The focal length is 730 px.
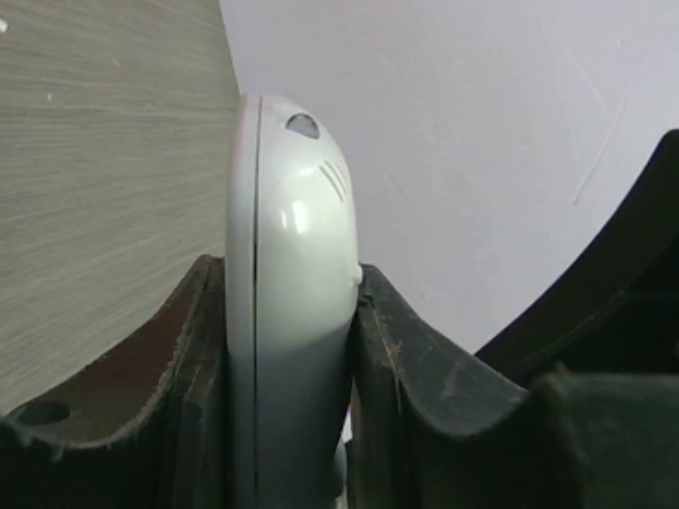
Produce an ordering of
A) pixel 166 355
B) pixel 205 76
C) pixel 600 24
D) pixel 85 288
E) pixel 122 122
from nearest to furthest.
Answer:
pixel 166 355 < pixel 85 288 < pixel 122 122 < pixel 205 76 < pixel 600 24

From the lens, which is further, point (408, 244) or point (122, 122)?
point (408, 244)

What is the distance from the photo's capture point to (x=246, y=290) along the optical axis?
101mm

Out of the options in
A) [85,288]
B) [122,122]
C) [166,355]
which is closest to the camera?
[166,355]

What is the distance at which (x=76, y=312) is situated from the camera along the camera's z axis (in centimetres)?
35.7

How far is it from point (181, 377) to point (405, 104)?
67.4 centimetres

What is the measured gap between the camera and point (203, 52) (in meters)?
0.640

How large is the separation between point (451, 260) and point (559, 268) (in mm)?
108

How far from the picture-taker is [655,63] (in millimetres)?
705

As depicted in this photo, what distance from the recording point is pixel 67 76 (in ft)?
1.275

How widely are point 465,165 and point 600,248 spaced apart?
58.0 centimetres

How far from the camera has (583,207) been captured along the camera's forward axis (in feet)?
2.394

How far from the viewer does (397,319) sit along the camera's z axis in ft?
0.365

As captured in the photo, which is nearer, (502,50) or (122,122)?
(122,122)

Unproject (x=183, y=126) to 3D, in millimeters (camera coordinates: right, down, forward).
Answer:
(-121, -99, 551)

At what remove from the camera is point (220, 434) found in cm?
10.6

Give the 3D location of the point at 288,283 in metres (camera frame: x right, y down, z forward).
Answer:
(-0.007, 0.004, 0.100)

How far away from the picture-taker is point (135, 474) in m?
0.065

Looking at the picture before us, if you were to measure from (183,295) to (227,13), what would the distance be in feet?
2.214

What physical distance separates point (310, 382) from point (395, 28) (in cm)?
67.3

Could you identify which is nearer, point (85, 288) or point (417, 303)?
point (85, 288)

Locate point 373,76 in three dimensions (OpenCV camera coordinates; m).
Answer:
(0.035, -0.184, 0.736)
